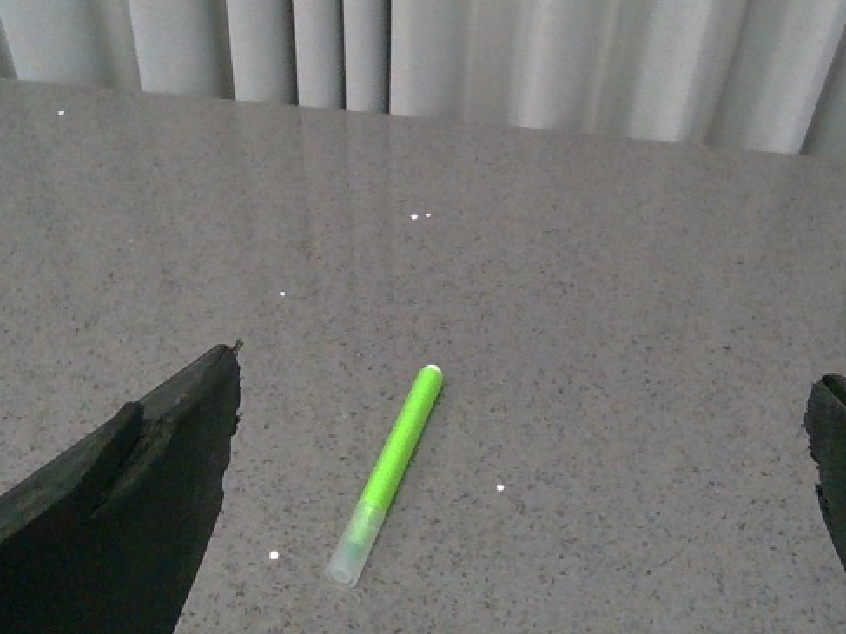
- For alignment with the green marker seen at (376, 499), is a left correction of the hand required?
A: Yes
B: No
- A
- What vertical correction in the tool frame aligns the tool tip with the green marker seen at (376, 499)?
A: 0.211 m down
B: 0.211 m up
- A
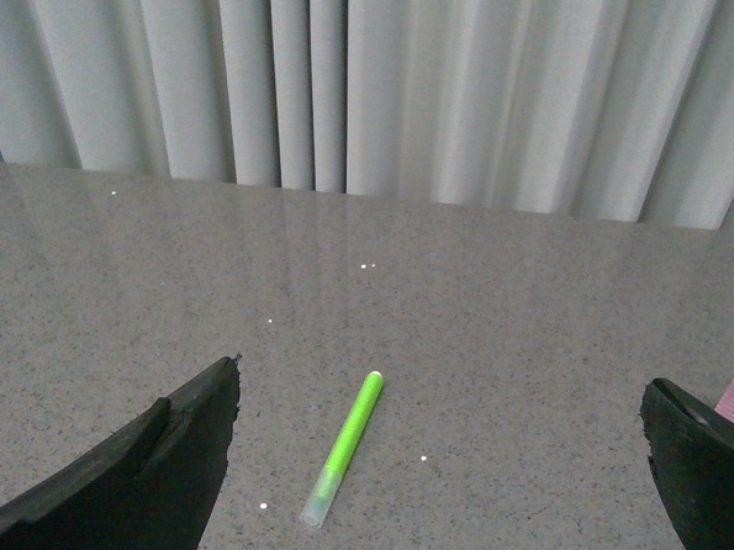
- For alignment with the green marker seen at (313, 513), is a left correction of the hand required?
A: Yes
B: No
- A
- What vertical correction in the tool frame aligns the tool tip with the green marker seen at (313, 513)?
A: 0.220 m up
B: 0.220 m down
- B
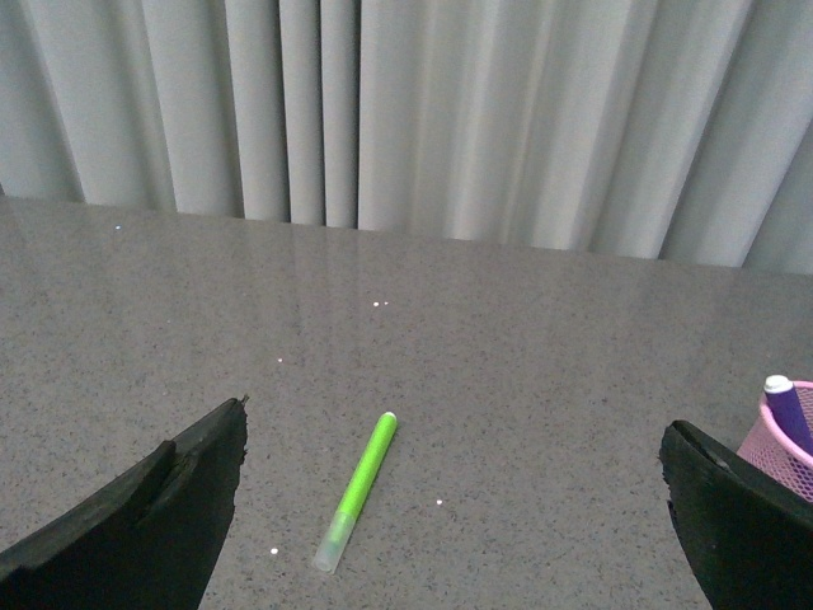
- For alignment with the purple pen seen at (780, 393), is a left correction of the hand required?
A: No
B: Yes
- A
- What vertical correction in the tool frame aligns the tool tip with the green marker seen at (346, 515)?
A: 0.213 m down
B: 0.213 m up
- A
